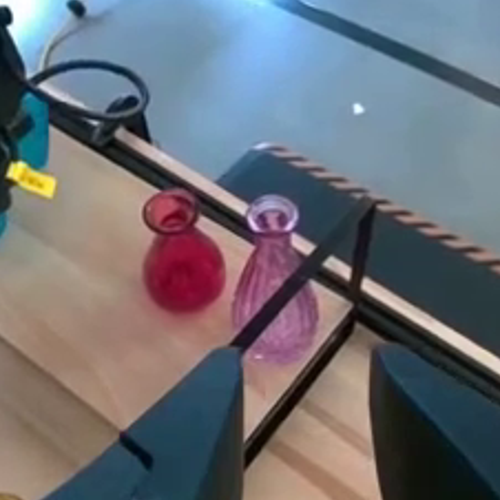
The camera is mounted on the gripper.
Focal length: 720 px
Prompt: In 'from the camera, the ribbed pink vase at <273, 217> is on the ___ of the red vase at <184, 264>', which option is correct, right or left?
Response: Right

Prompt: Which side of the red vase at <184, 264> needs a block so the ribbed pink vase at <273, 217> can't slide sideways into it, left or right, from the camera's view?
Response: Right

